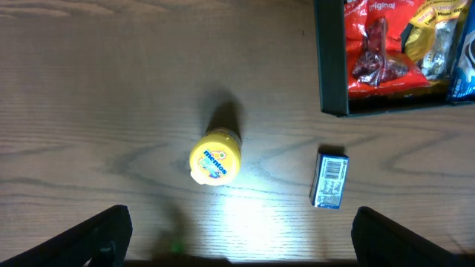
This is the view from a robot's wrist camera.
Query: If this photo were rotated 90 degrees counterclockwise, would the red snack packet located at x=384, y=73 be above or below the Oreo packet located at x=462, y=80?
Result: below
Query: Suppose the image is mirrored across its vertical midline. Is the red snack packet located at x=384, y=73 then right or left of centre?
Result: left
